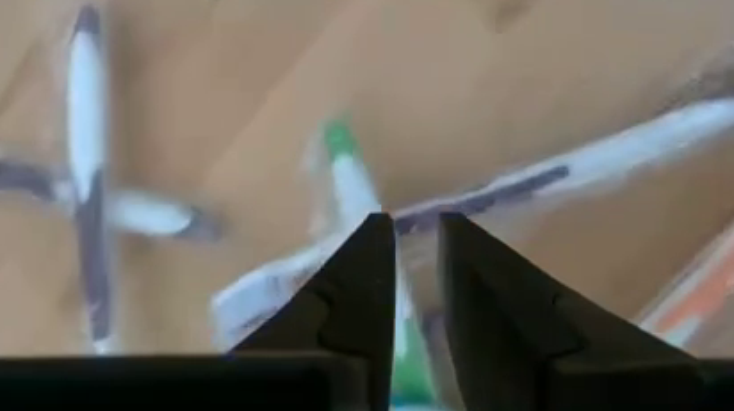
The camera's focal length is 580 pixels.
Question: how far the toothbrush @ column 145, row 214 from gripper fingers
I need it in meters.
Answer: The gap is 0.129 m.

